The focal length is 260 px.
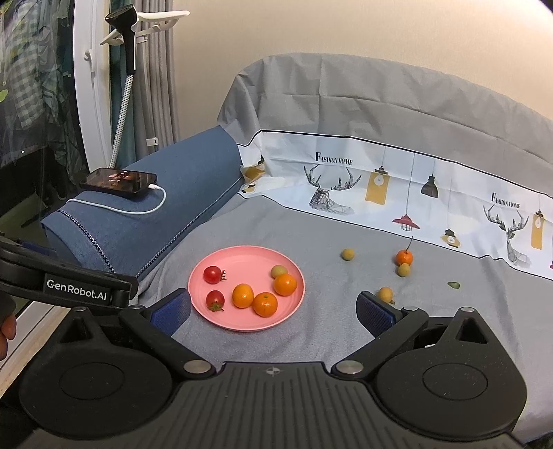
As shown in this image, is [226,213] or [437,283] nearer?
[437,283]

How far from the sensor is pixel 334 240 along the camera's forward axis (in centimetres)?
57.9

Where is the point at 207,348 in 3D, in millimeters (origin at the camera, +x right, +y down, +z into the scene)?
(-98, 172, 344)

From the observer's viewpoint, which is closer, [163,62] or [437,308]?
[437,308]

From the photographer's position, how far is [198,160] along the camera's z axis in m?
0.590

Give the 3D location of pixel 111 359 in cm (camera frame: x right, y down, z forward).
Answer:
(-4.3, 3.4, 5.2)

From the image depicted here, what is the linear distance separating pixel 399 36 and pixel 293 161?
0.579 meters

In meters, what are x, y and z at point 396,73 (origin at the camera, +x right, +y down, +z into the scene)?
(0.363, -0.471, 0.603)

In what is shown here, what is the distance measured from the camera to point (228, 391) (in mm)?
49

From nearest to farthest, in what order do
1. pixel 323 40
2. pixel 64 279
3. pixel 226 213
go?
pixel 64 279 < pixel 226 213 < pixel 323 40

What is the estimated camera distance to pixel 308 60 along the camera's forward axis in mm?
670

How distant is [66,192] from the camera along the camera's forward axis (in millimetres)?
1574

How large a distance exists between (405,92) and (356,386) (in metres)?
0.805

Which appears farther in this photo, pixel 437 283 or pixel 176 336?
pixel 437 283

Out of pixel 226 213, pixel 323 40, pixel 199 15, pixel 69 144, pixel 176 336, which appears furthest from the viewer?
pixel 69 144

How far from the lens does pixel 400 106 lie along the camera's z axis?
2.058ft

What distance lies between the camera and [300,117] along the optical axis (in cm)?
73.0

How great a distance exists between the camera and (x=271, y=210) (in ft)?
2.189

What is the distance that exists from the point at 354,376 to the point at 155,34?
120.3 cm

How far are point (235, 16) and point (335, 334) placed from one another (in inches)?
43.23

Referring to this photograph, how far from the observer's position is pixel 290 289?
0.423 meters

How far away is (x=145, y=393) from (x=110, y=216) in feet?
1.319

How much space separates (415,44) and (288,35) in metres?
0.445
